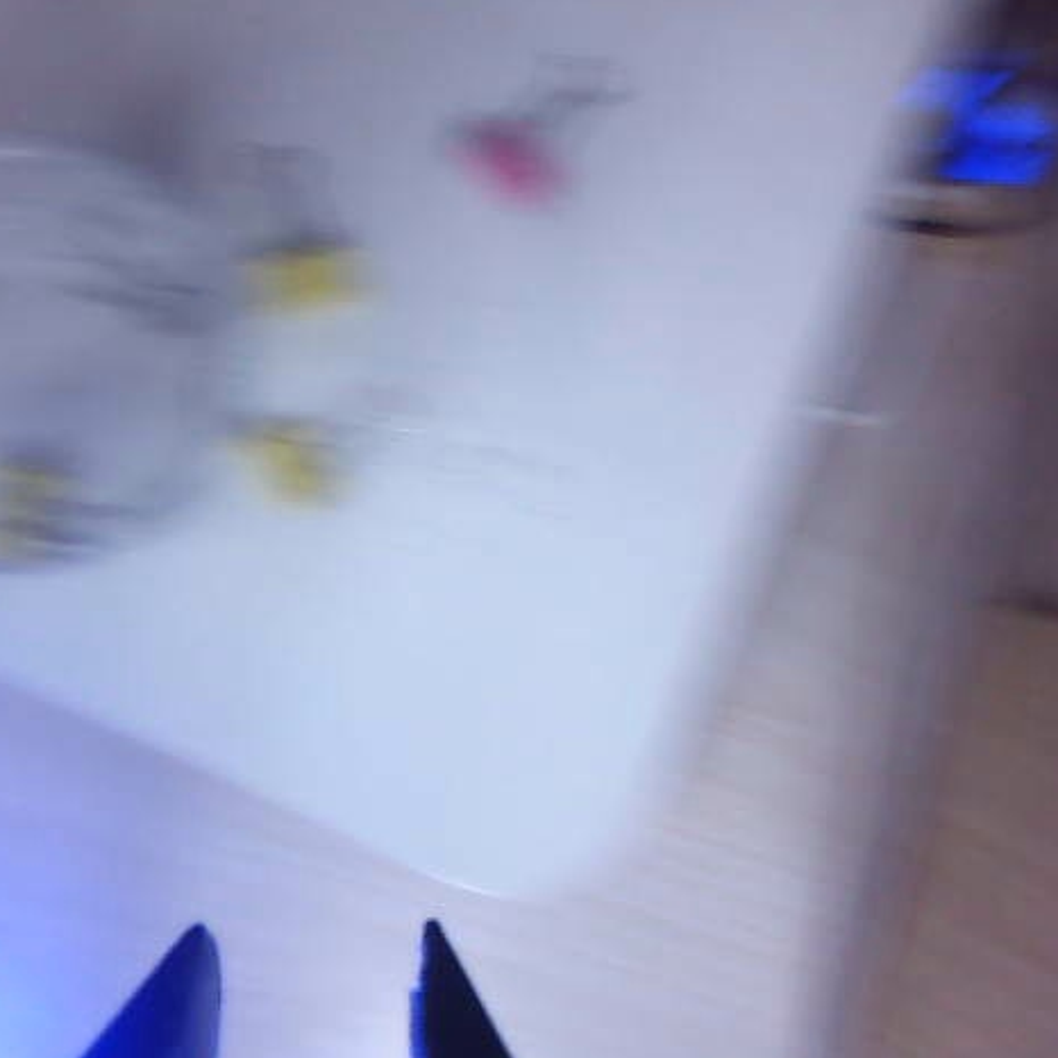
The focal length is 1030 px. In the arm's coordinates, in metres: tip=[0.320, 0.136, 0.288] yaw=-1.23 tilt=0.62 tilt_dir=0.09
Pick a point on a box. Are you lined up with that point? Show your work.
Box: pixel (3, 359)
Where the gripper would land if lowered straight down: (272, 695)
Error right in the image ~ -0.077 m
Error up in the image ~ 0.093 m
Image right, in the arm's axes = (cos(yaw), sin(yaw)) = (cos(-1.23), sin(-1.23)) = (0.334, -0.942)
Image up, in the arm's axes = (-sin(yaw), cos(yaw)) = (0.942, 0.334)
Move = error right * image right + error up * image up = -0.077 * (0.334, -0.942) + 0.093 * (0.942, 0.334) = (0.062, 0.104) m
Target = tip + move = (0.320, 0.136) + (0.062, 0.104) = (0.382, 0.240) m
Distance to move = sqrt(0.062**2 + 0.104**2) = 0.121 m
Lined up (within 0.02 m)? 0.121 >= 0.02, so no
